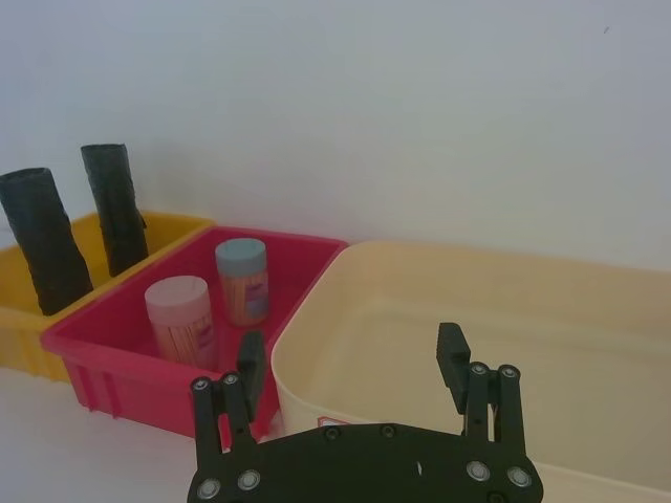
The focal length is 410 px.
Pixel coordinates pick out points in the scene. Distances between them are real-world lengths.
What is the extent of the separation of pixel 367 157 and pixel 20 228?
326 mm

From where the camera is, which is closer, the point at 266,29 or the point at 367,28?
the point at 367,28

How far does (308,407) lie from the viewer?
231mm

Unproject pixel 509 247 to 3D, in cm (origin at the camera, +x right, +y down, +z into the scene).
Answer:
(17.4, -0.4, 41.6)

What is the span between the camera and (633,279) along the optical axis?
1.252ft

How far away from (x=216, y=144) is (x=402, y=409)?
1.154 feet

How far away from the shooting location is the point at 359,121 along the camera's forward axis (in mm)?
418

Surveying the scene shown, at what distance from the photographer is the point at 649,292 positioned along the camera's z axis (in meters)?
0.380

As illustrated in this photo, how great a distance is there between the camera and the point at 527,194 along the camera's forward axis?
38.9 cm

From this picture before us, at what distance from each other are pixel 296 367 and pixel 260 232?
216mm

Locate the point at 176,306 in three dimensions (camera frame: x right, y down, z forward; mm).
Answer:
(-123, 42, 315)

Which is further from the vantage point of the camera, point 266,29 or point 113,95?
point 113,95

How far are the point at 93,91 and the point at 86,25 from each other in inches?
2.85

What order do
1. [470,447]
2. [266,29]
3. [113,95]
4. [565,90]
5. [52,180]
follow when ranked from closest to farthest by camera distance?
[470,447]
[565,90]
[52,180]
[266,29]
[113,95]

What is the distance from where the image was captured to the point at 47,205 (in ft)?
1.190

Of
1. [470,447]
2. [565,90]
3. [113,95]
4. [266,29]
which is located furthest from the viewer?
[113,95]

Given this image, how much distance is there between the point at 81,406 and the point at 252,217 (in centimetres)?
26.2

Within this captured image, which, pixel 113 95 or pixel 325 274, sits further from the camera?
pixel 113 95

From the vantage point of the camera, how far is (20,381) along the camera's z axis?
0.352 metres

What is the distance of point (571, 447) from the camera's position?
0.296 m

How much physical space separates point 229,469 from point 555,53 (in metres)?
0.373

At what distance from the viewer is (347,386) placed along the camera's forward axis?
0.352 meters

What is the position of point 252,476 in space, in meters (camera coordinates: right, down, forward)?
(-0.021, 0.057, 0.103)
